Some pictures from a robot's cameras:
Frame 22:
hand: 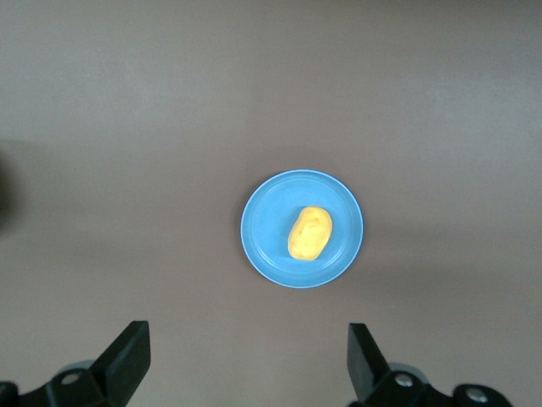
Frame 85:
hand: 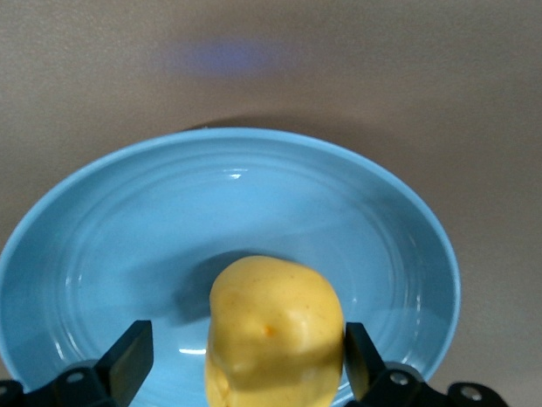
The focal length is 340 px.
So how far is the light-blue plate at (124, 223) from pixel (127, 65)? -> 6.1 cm
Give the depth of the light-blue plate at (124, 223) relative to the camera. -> 13.9 cm
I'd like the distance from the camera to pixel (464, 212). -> 15.8 cm
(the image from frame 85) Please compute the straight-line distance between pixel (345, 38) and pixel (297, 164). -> 4.8 cm
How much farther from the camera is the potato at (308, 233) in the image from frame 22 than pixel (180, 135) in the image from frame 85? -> 41.2 cm
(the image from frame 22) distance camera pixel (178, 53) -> 52.8 cm
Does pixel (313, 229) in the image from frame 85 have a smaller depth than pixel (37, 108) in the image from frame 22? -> Yes
